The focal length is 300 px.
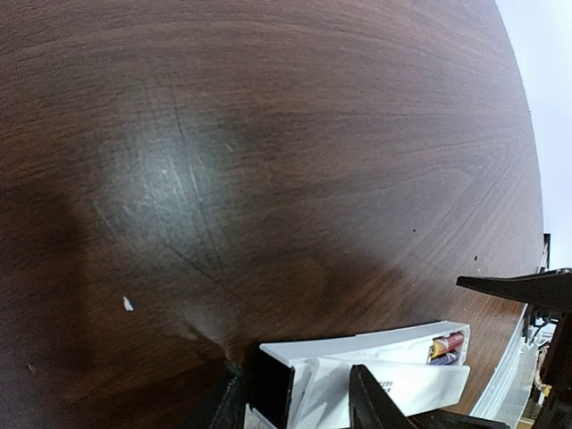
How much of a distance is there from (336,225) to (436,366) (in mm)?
93

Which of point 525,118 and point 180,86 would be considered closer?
point 180,86

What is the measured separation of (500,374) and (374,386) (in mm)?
414

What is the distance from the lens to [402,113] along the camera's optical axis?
158mm

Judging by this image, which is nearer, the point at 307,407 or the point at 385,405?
the point at 385,405

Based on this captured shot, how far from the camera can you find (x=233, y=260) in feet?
0.322

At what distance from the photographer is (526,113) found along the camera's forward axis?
448 mm

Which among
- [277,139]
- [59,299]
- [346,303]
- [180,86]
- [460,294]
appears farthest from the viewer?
[460,294]

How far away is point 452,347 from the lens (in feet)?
0.506

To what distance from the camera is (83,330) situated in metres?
0.069

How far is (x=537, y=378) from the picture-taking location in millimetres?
663

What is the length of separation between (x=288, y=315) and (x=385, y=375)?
49 mm

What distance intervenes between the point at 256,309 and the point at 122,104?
8.1 centimetres

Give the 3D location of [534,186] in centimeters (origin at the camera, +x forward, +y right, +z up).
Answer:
(43.8, 45.0, 6.9)

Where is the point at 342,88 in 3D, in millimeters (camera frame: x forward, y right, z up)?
(129, 23, 62)

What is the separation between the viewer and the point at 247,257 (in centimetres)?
10.1

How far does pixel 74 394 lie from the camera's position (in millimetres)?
64

